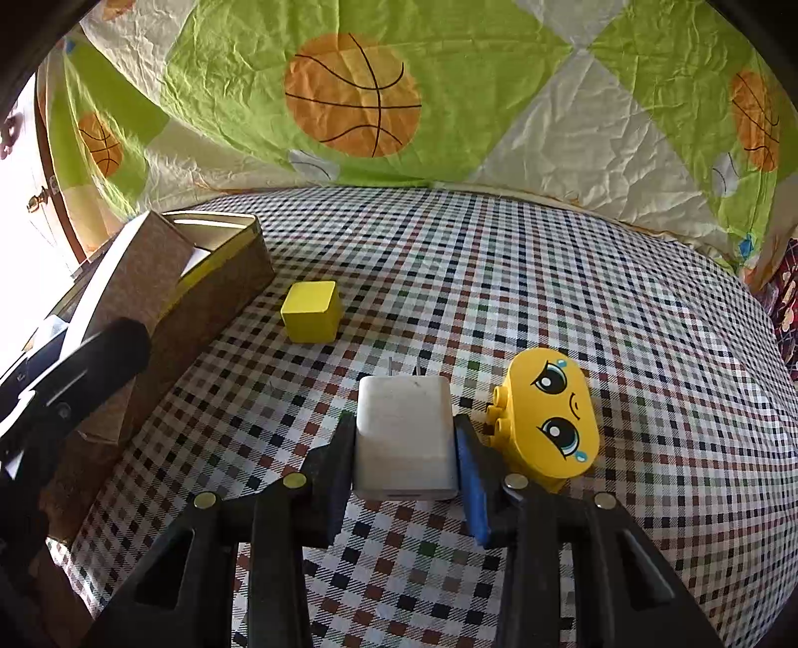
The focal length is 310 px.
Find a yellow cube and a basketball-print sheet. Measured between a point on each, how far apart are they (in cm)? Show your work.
Yellow cube: at (310, 311), depth ≈ 16.0 cm
Basketball-print sheet: at (349, 94), depth ≈ 24.1 cm
Gap in the image plane ≈ 24.5 cm
Depth gap = 24.1 − 16.0 = 8.1 cm
Distance = √(gap in the image plane² + depth gap²) = √(24.5² + 8.1²) = 25.8 cm
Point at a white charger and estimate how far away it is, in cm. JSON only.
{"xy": [405, 436], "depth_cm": 10.3}
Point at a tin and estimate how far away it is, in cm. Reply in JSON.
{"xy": [234, 259], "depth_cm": 17.8}
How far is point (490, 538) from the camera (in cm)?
6.2
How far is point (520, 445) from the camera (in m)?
0.099
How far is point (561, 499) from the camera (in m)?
0.069
